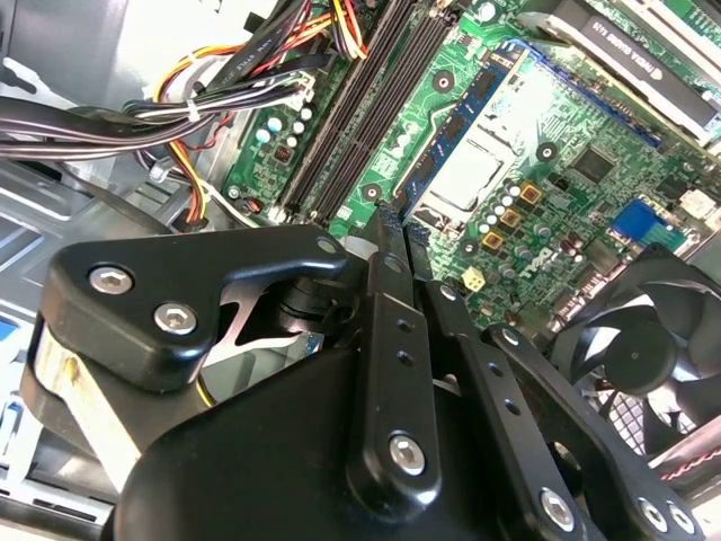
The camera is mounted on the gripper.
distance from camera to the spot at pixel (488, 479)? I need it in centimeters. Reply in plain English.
In camera coordinates, the spot at pixel (488, 479) has a depth of 7 cm.

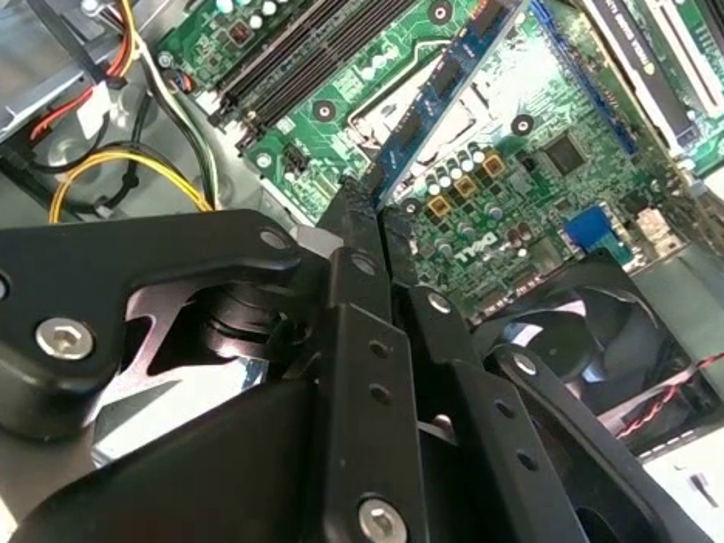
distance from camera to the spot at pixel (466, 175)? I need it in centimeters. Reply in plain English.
In camera coordinates, the spot at pixel (466, 175) has a depth of 34 cm.

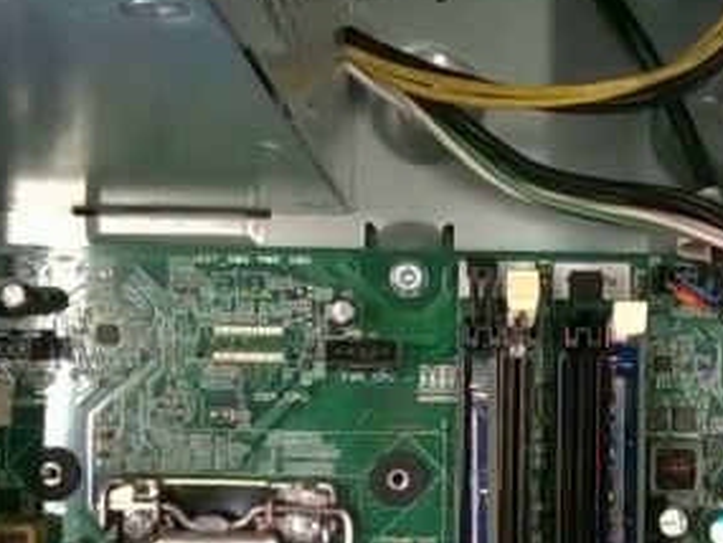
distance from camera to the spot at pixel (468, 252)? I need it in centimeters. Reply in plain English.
In camera coordinates, the spot at pixel (468, 252) has a depth of 22 cm.

